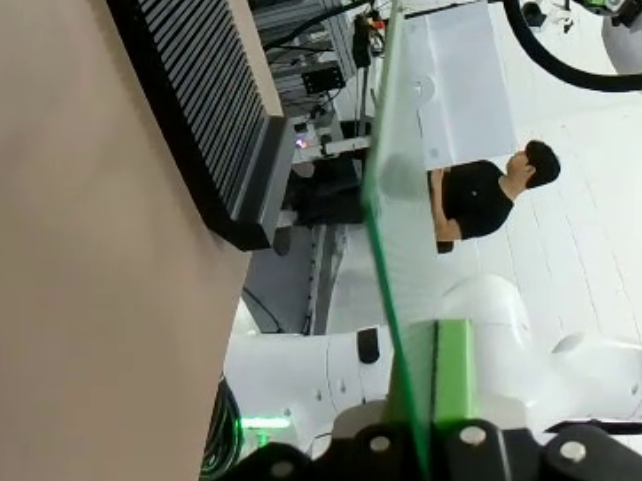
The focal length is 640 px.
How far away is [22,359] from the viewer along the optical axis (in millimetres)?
301

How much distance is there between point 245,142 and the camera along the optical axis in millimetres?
592

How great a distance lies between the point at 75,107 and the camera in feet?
1.226

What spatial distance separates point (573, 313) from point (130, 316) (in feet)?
11.220

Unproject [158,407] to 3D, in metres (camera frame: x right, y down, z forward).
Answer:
(-0.112, 0.115, 0.426)

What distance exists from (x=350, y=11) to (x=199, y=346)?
1.968m

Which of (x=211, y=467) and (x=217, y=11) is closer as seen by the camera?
(x=217, y=11)

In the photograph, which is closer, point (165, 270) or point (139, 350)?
point (139, 350)

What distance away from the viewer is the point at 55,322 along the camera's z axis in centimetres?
33.2

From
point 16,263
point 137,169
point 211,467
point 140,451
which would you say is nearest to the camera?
point 16,263

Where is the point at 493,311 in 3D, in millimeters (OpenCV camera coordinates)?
(209, 88, 760)

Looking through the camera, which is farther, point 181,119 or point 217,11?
point 217,11

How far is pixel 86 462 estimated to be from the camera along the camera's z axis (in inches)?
13.19

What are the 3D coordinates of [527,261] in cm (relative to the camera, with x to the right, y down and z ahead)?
(125.7, 14.2, 379.3)

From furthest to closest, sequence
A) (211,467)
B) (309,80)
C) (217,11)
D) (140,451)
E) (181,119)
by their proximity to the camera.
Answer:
(309,80) > (211,467) > (217,11) > (181,119) > (140,451)

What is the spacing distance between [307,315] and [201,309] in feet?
10.837

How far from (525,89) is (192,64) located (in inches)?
172.15

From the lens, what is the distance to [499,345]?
28.39 inches

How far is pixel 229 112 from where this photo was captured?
566 mm

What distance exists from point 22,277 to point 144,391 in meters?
0.133

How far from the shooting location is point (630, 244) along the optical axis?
3622mm

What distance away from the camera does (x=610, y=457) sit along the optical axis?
9.6 cm

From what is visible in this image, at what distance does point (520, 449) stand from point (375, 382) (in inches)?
26.11
